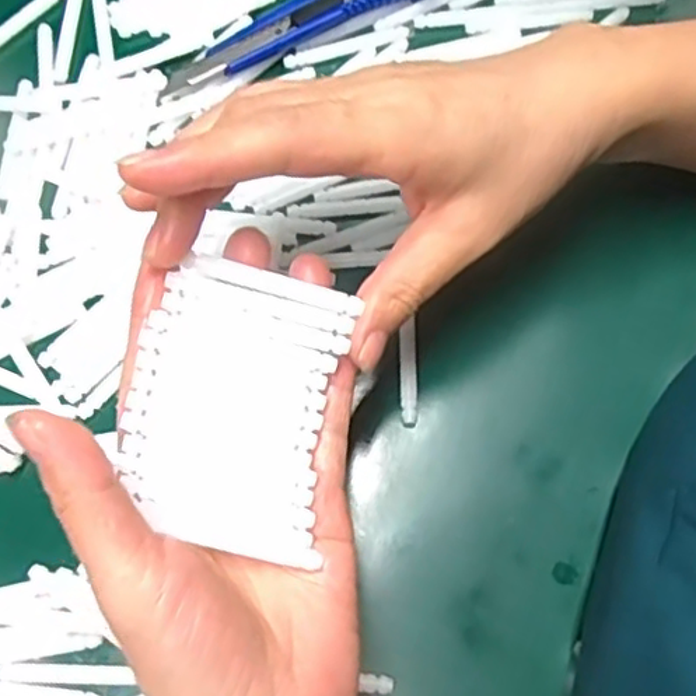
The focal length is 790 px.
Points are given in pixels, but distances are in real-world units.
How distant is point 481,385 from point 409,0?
0.18m

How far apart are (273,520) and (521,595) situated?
0.11 m

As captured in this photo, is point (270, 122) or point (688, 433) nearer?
point (270, 122)

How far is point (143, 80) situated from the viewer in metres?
0.36

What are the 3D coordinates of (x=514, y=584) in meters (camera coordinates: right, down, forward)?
(0.062, 0.088, 0.292)

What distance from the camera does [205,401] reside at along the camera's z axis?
24.3 centimetres

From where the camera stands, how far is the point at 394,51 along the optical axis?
0.37m

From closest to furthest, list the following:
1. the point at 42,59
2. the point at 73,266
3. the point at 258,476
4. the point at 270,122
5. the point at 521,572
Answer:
the point at 270,122 < the point at 258,476 < the point at 521,572 < the point at 73,266 < the point at 42,59

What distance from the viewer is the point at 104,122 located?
13.92 inches

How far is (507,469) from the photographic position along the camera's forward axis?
12.08 inches

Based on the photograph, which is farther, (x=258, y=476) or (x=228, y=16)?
(x=228, y=16)

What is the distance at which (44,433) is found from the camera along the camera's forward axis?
7.60 inches

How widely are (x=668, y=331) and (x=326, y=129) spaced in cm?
18.8

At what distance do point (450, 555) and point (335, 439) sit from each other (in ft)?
0.25

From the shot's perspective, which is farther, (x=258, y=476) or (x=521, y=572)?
(x=521, y=572)

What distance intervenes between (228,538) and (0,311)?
0.16 m

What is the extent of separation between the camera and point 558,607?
28.8 centimetres

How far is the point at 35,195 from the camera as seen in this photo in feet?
1.12

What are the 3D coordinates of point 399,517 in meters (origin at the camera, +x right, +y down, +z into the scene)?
(0.020, 0.065, 0.301)

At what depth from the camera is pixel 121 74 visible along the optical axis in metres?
0.36

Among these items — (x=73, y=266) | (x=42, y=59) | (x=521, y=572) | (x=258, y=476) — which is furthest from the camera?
(x=42, y=59)

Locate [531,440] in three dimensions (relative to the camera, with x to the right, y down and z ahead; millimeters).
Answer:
(73, 37, 313)

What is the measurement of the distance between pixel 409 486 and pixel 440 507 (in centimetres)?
1.4
